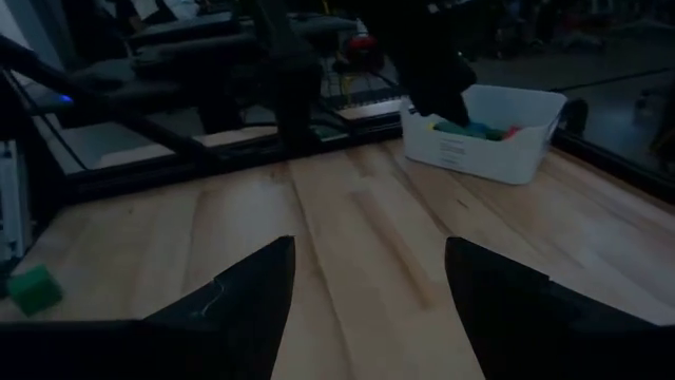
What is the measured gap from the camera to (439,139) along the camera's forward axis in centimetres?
46.2

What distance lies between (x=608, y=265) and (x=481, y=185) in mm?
163

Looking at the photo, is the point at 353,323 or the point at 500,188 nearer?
the point at 353,323

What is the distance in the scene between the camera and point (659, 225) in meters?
0.349

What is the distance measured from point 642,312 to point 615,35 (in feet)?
18.176

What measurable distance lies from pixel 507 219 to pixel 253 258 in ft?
1.181

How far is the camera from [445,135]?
453 mm

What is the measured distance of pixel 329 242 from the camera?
37.6 centimetres

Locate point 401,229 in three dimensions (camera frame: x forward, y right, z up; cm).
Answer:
(38.2, 6.8, -4.3)

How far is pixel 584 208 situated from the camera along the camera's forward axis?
382 mm

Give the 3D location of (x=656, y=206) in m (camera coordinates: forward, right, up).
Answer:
(0.374, 0.348, -0.017)

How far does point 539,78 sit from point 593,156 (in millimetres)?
3533

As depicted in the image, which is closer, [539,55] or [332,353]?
[332,353]

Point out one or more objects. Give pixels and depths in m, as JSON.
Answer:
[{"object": "green cube", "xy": [32, 288], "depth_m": 0.320}]

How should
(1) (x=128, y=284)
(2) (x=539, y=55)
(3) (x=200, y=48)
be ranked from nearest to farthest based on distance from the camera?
(1) (x=128, y=284)
(3) (x=200, y=48)
(2) (x=539, y=55)

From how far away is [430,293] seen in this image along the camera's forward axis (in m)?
0.304

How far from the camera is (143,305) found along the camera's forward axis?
0.324 m

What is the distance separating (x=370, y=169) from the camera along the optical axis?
0.503m
